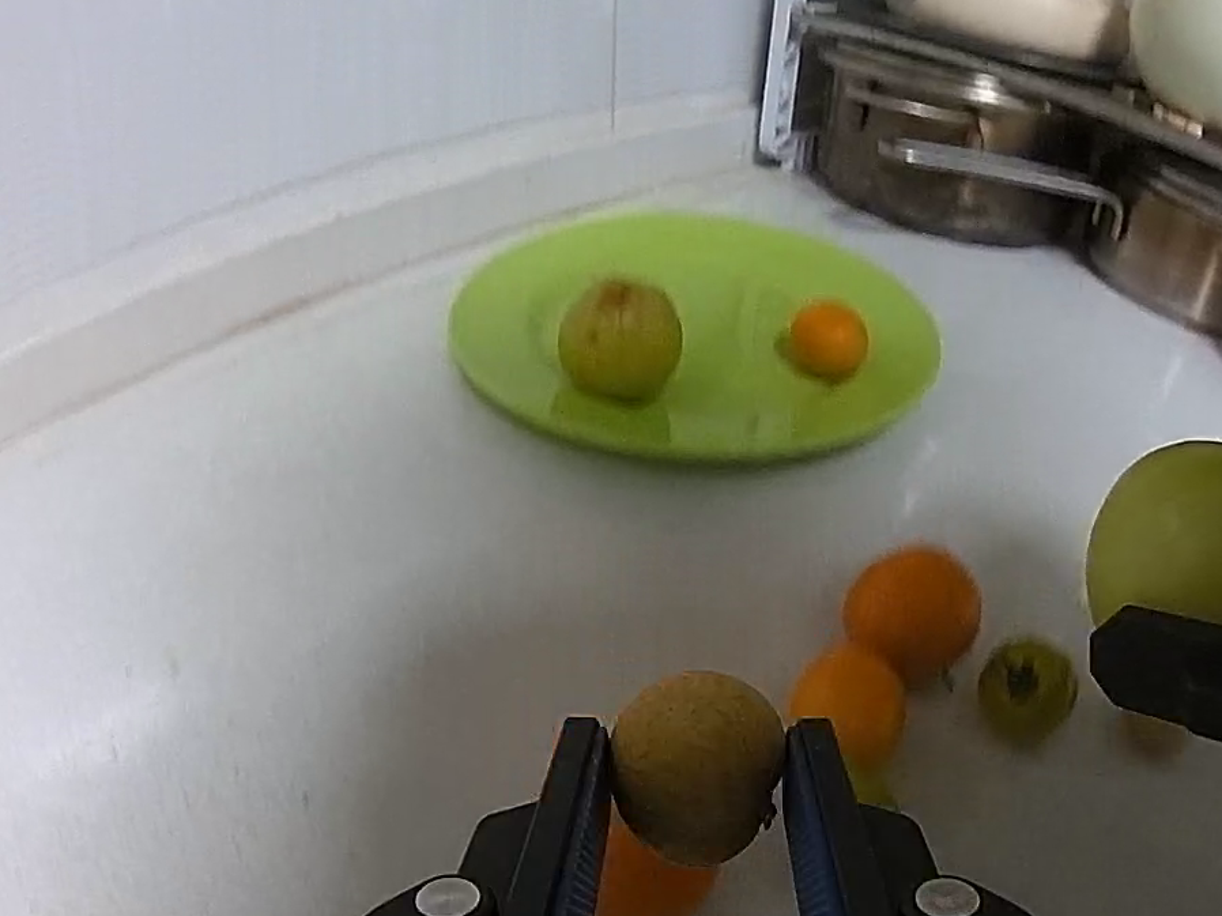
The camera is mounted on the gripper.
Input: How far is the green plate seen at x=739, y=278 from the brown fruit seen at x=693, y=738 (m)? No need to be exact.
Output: The actual distance between the green plate seen at x=739, y=278 and the brown fruit seen at x=693, y=738 is close to 0.35 m.
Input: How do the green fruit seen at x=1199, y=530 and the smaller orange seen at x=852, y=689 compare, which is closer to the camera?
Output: Depth-wise, of the green fruit seen at x=1199, y=530 and the smaller orange seen at x=852, y=689, the nearer is the green fruit.
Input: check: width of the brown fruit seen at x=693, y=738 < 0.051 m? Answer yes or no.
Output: Yes
